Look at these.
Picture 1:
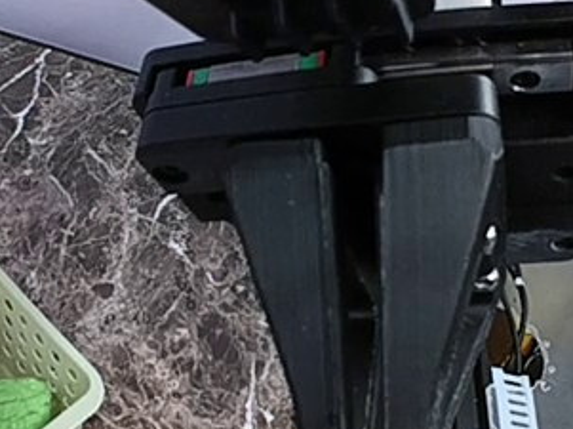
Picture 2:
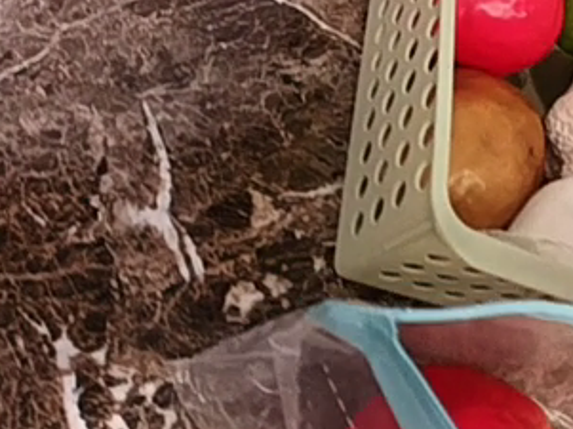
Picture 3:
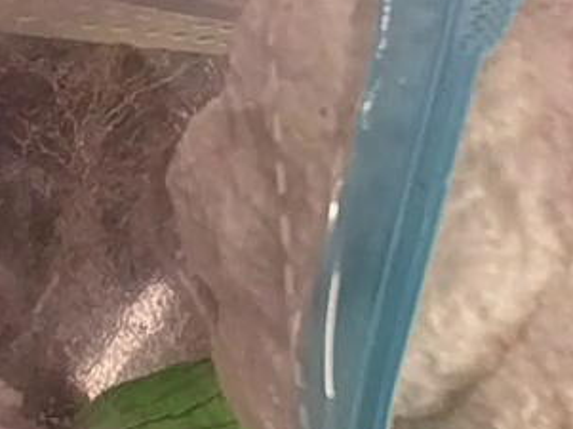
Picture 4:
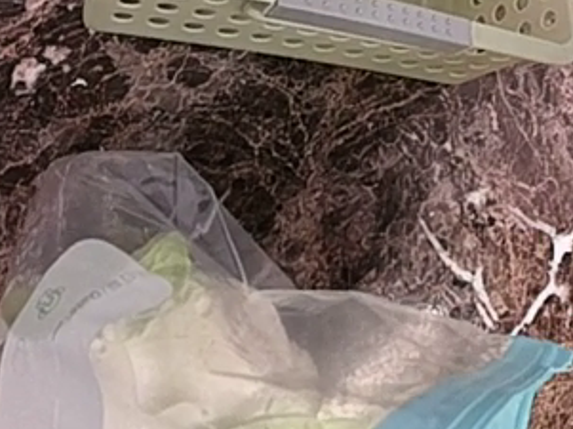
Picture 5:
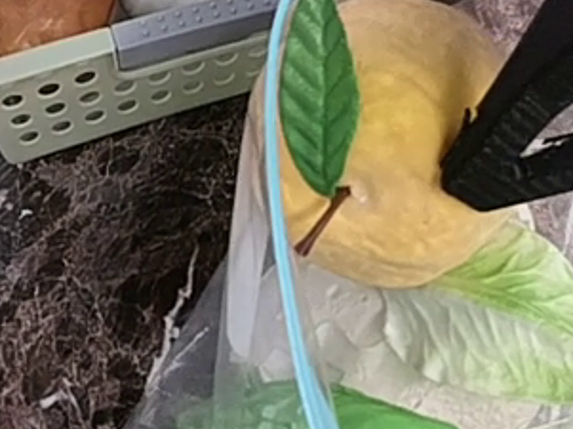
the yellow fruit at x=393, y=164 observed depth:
141 millimeters.
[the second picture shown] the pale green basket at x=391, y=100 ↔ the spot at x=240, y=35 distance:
74 millimeters.
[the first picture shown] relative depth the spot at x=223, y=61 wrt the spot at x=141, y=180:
-448 millimeters.
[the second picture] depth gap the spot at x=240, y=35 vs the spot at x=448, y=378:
76 millimeters.
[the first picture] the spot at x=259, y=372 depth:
470 millimeters.
